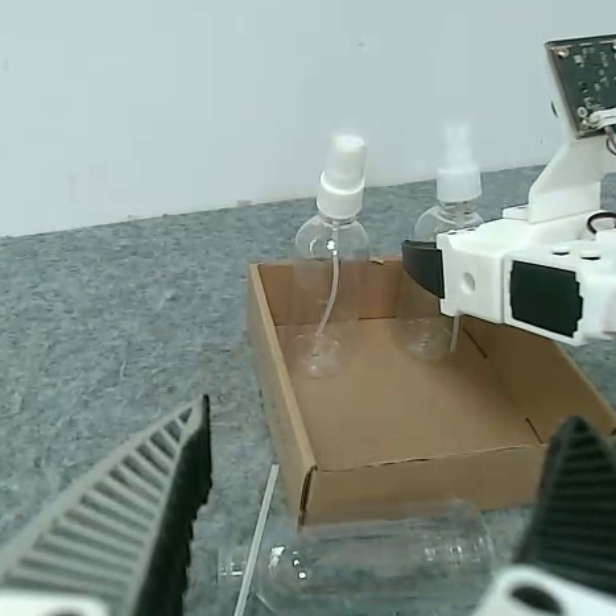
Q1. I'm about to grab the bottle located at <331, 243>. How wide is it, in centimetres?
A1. It measures about 4.5 centimetres.

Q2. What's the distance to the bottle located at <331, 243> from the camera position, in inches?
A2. The bottle located at <331, 243> sits about 13.5 inches away.

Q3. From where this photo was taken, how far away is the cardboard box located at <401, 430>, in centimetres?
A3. 36.4 centimetres from the camera.

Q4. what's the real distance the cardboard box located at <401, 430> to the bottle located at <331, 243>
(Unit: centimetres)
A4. Roughly 12.3 centimetres.

